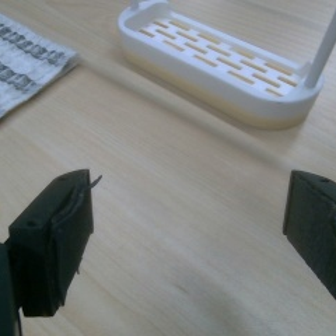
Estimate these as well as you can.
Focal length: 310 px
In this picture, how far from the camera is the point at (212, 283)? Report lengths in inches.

5.8 inches

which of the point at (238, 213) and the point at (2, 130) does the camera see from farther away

the point at (2, 130)

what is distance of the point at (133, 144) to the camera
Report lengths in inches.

7.8 inches

